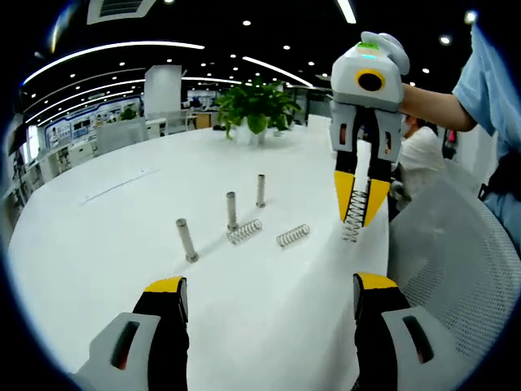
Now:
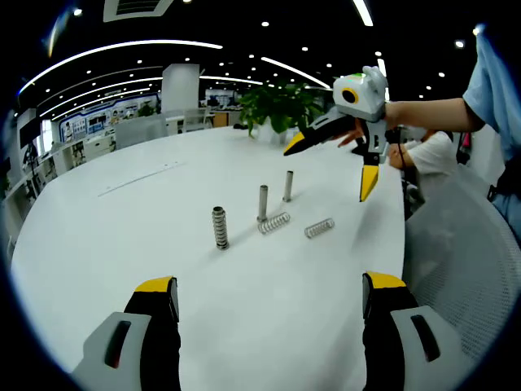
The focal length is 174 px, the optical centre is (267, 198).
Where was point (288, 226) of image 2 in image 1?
[260, 234]
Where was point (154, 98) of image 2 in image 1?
[137, 100]
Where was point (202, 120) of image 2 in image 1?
[184, 122]
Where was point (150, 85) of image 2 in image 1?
[133, 88]
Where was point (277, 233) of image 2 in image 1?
[248, 242]
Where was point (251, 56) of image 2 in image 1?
[233, 56]
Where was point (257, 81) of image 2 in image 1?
[239, 80]
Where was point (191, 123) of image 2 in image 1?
[173, 125]
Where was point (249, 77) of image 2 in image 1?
[231, 77]
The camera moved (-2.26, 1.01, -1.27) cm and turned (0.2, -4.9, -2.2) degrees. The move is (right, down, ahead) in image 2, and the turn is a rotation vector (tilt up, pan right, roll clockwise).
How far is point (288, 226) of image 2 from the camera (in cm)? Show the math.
In image 1: (260, 234)
Lens distortion: small
Without the rotation = (260, 234) rotated by (-0.2, 4.9, 2.2) degrees = (273, 235)
Disparity in x = 273 - 288 = -15 px
Pixels from centre = 273 - 267 = 6 px
Depth = (focal length * move right - pixels from centre * move ahead) / disparity = (174 * (-2.26) - 6 * (-1.27)) / (-15) = (-393.24 - (-7.62)) / (-15) = -385.62 / (-15) = 25.7 cm
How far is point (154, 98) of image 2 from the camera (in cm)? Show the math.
In image 1: (137, 100)
Lens distortion: too large to triangulate
Depth ≈ 395.3 cm
